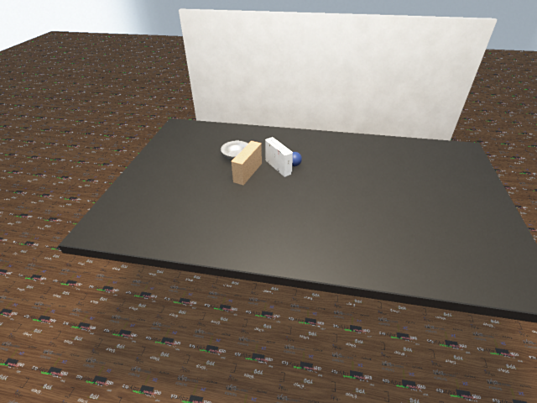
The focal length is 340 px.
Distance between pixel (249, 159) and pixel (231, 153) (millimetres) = 144
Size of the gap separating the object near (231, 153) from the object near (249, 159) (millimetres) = 11
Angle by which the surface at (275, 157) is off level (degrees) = 90
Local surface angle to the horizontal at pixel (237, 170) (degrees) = 90
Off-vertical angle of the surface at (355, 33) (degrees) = 0
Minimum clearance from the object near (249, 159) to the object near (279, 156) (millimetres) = 18
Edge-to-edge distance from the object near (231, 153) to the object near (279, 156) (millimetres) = 49
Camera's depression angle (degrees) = 40
